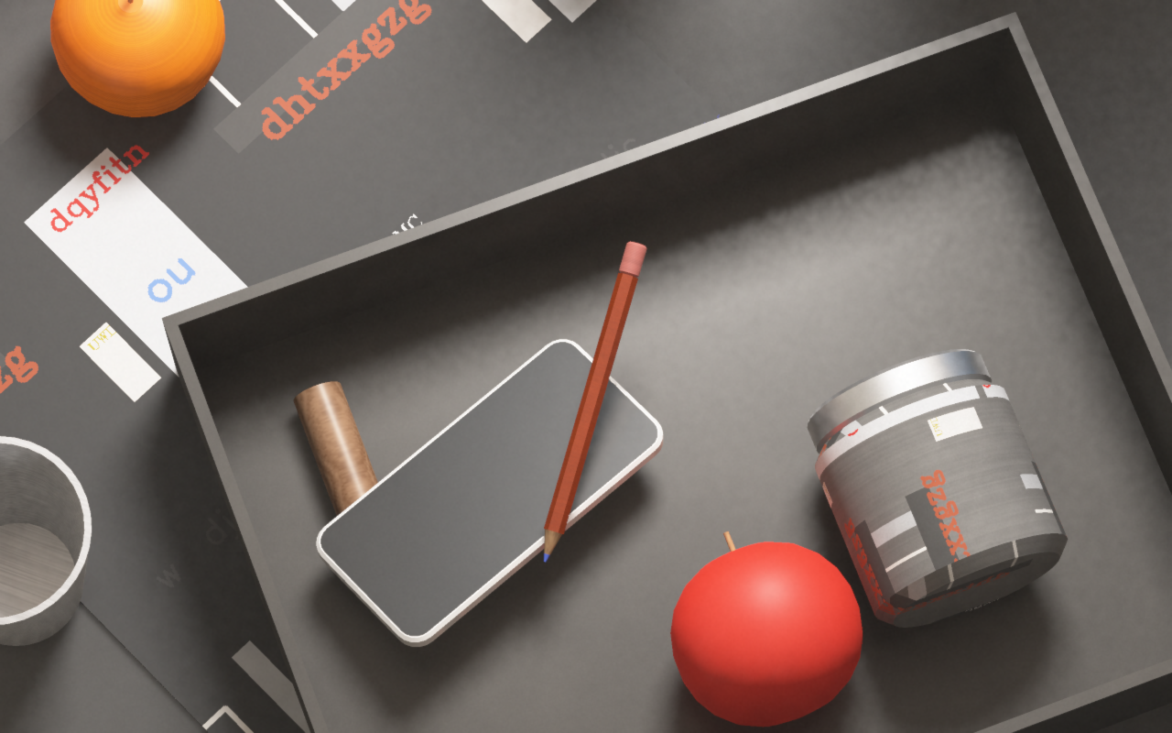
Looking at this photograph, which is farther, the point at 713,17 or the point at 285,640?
the point at 713,17

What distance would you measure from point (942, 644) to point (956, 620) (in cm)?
1.2

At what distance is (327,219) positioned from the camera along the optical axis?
6.817 feet

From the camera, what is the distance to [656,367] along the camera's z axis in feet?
6.742

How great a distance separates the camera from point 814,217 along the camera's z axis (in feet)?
6.810

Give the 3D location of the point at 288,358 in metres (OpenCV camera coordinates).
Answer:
(-0.133, -0.003, 2.055)

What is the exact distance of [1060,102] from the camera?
2.097m

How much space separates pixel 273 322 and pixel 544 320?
0.124 m

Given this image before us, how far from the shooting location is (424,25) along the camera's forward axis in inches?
82.87

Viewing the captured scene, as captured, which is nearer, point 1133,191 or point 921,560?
point 921,560

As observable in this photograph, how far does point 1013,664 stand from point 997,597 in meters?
0.031

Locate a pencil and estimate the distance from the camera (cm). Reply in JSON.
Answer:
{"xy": [593, 395], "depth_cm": 198.9}

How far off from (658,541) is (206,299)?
0.233m

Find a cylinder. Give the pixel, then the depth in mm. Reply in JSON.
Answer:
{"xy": [335, 443], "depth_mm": 2021}

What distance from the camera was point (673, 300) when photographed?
206.4cm

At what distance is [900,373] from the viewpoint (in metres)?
1.965

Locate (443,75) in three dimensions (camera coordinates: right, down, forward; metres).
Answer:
(-0.065, -0.133, 2.098)

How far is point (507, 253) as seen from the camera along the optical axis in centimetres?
206.2

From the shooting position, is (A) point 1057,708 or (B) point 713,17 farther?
(B) point 713,17
